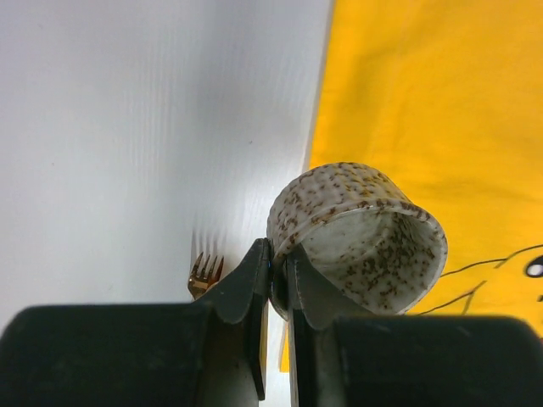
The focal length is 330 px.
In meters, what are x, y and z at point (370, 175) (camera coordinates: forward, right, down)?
(0.131, 0.037, -0.011)

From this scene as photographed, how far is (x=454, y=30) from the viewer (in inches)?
8.07

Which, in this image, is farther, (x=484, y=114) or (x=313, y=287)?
(x=484, y=114)

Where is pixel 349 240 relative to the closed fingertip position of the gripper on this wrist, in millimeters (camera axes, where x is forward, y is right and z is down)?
(14, 36, -1)

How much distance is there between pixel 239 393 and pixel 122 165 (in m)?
0.203

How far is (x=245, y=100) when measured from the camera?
21.9 cm

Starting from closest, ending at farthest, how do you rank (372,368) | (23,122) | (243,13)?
(372,368), (243,13), (23,122)

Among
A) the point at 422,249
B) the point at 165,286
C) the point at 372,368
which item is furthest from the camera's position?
the point at 165,286

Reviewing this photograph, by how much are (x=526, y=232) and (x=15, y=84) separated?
0.389m

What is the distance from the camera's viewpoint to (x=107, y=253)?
10.32 inches

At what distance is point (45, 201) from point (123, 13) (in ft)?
0.475

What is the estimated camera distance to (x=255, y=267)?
0.107 metres

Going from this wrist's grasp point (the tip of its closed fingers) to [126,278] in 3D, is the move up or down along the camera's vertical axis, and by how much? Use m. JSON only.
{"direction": "down", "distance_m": 0.043}

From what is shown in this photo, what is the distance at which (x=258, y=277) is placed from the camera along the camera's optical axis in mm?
99

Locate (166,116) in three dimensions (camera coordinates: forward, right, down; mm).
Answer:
(221, -73, -59)

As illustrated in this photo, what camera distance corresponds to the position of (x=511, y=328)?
3.2 centimetres

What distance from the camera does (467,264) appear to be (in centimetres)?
27.9

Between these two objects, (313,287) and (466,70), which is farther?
(466,70)

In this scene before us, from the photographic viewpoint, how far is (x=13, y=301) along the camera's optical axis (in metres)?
0.278

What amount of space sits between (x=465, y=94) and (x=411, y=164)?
5.8 centimetres

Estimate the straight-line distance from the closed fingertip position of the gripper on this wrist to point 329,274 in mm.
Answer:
36

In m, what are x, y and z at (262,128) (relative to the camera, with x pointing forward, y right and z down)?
(0.227, -0.009, -0.052)

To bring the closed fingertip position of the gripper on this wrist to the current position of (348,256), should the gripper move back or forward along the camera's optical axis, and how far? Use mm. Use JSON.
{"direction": "forward", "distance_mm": 19}

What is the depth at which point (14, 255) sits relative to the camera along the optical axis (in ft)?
0.853

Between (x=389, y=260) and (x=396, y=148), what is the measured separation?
0.107 meters

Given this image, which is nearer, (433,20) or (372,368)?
(372,368)

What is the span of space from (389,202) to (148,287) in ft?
0.756
